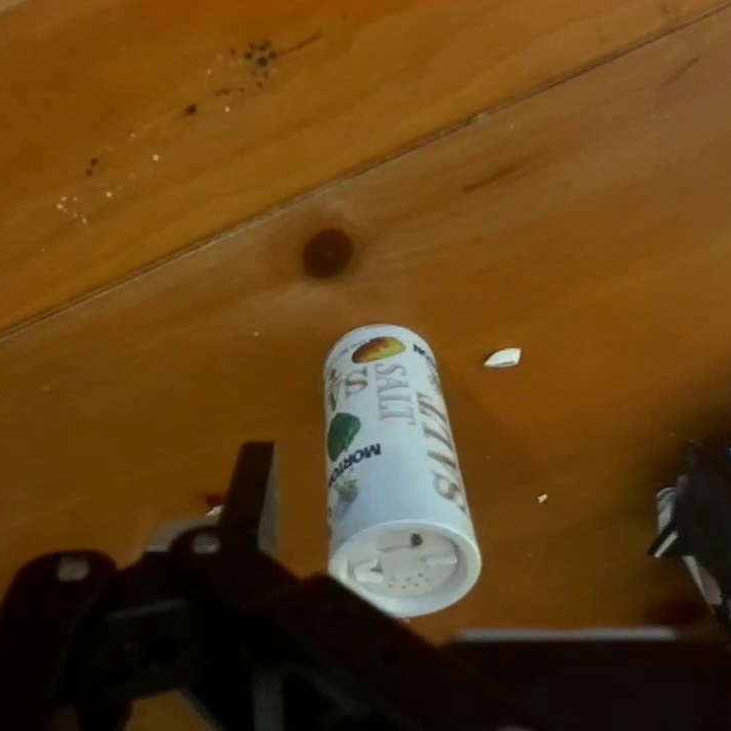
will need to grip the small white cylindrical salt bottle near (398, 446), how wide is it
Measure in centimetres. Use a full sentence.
The true width of the small white cylindrical salt bottle near (398, 446) is 4.0 centimetres.
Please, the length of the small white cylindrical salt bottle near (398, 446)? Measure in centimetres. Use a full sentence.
In the real world, the longest dimension of the small white cylindrical salt bottle near (398, 446) is about 9.6 centimetres.
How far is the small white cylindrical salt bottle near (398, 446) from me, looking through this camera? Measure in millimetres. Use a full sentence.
The small white cylindrical salt bottle near (398, 446) is at a depth of 215 millimetres.
